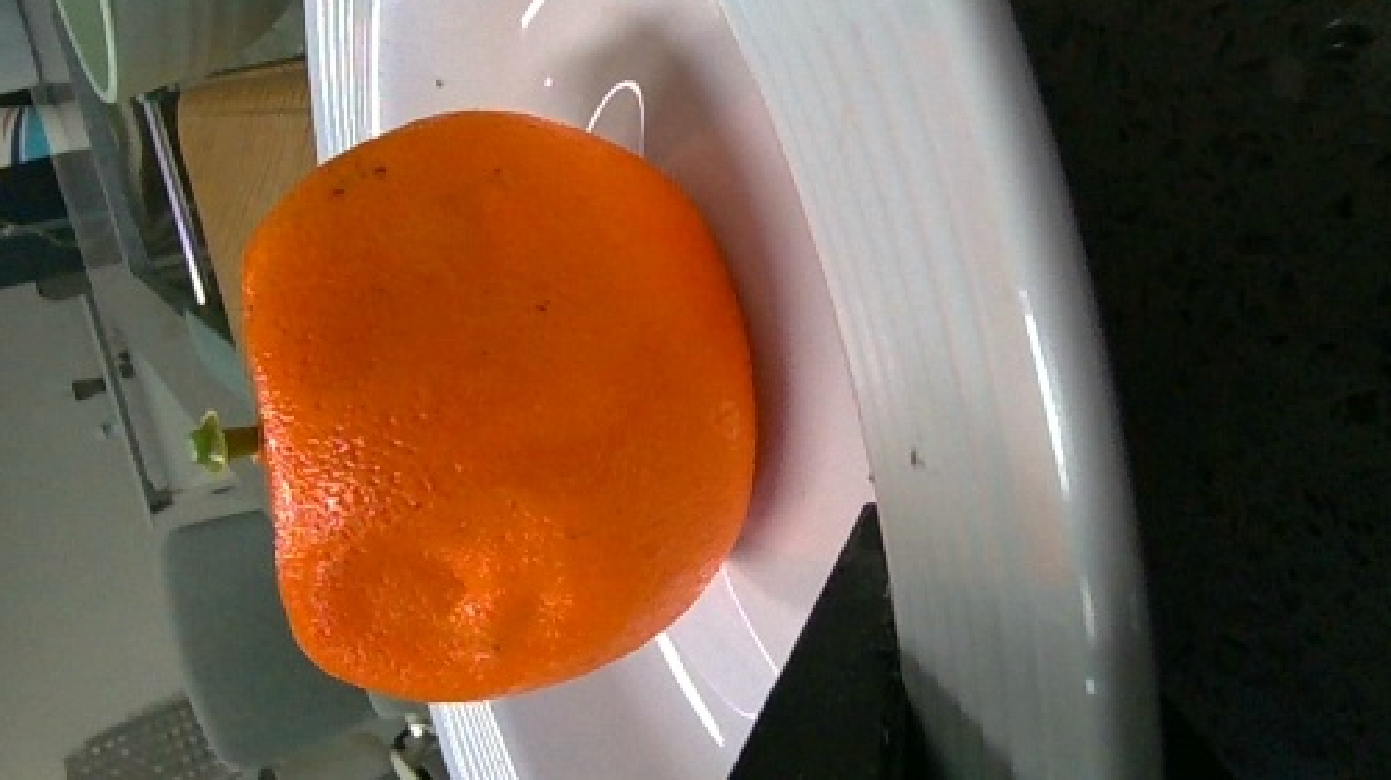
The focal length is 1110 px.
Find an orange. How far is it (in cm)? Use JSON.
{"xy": [498, 348], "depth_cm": 12.2}
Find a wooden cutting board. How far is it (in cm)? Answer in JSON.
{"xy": [256, 162], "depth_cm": 31.5}
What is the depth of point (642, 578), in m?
0.129
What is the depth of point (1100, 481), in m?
0.057
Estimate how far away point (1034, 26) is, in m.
0.112
